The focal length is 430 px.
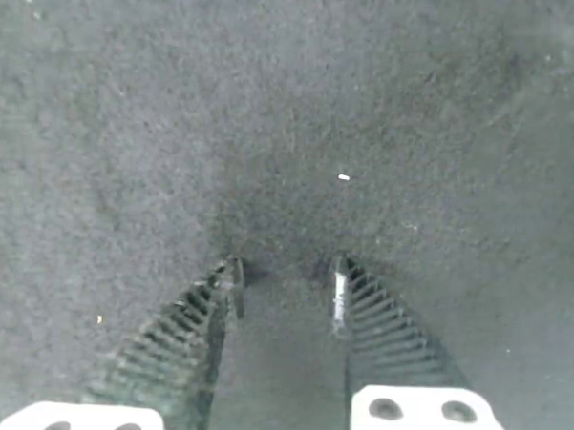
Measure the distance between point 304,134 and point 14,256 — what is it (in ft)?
0.27

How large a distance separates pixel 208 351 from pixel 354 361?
0.03m

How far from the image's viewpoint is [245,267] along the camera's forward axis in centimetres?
11.9

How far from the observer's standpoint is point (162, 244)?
0.11 m

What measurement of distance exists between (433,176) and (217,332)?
67mm

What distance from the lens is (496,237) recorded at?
12.3 centimetres

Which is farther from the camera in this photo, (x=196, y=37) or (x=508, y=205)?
(x=508, y=205)

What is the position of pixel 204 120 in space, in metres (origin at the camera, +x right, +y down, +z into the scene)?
(-0.020, -0.023, 0.104)

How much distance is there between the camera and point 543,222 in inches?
4.83

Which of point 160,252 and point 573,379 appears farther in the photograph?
point 573,379

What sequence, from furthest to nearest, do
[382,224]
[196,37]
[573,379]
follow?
[573,379]
[382,224]
[196,37]

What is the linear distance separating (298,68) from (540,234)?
0.08 meters

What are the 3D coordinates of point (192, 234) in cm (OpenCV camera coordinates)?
(-2.5, 0.5, 11.4)

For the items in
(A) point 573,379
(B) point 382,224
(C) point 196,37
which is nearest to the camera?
(C) point 196,37

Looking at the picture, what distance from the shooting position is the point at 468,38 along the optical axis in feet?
0.34

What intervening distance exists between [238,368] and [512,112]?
103 mm

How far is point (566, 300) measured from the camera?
13.3 centimetres

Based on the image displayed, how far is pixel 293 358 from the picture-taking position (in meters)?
0.13

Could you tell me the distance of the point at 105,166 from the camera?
0.10m

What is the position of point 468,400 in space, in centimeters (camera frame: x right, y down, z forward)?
(3.2, 3.3, 7.7)

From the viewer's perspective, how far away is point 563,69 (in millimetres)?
108

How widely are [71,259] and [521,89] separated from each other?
12.2 cm
